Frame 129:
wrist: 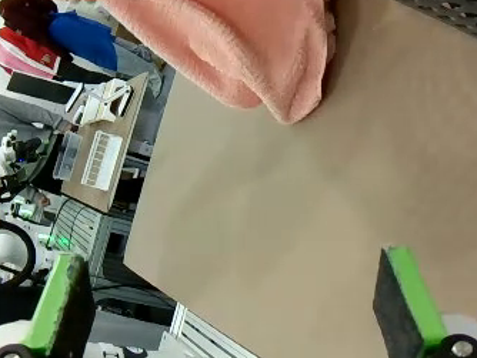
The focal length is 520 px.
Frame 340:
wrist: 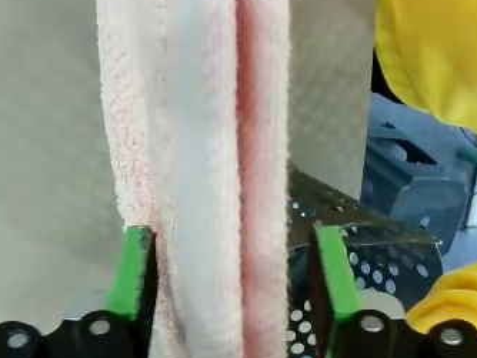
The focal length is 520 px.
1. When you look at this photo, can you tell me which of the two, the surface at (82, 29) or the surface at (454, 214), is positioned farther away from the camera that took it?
the surface at (454, 214)
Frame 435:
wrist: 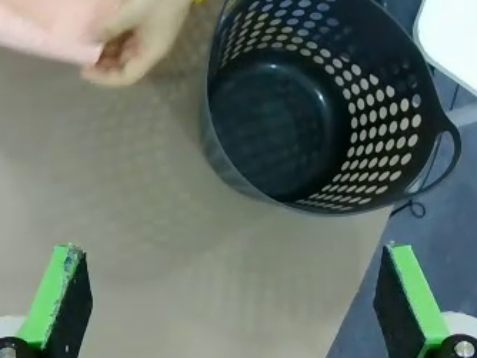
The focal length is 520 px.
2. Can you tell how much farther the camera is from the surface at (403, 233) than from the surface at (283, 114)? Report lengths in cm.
98.8 centimetres
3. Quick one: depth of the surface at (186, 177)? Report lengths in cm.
64.9 centimetres
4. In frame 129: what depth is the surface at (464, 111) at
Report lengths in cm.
47.8 centimetres
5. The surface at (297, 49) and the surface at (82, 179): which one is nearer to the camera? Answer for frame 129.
the surface at (297, 49)
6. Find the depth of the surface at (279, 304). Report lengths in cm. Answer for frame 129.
65.8 centimetres
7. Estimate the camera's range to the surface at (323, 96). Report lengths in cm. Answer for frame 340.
54.8 centimetres
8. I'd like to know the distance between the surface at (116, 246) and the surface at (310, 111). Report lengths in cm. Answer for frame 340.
25.2 centimetres
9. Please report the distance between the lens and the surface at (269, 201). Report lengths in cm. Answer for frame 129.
74.3 centimetres
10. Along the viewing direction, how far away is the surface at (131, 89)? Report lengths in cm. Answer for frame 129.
218.5 centimetres
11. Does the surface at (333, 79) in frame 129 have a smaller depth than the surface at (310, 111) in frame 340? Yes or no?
no
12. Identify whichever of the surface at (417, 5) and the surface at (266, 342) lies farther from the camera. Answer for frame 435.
the surface at (417, 5)
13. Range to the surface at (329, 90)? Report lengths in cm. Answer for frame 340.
54.8 centimetres
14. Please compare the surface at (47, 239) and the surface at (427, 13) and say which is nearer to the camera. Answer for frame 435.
the surface at (47, 239)
